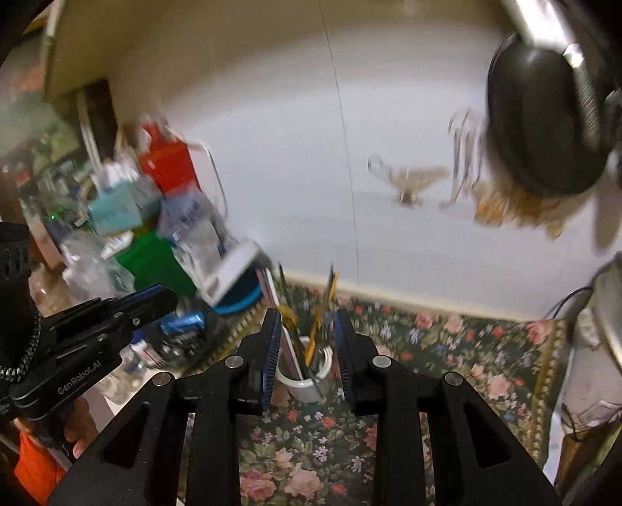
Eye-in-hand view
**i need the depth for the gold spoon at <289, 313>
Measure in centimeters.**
Around 38.0 centimeters.

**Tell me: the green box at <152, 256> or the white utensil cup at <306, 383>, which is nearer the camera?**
The white utensil cup.

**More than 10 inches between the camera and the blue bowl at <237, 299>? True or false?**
True.

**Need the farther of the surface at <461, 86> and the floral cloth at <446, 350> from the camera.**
The floral cloth at <446, 350>.

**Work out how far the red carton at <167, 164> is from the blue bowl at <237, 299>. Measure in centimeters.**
Around 38.7 centimeters.

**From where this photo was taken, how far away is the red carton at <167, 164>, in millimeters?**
Around 502 millimeters.

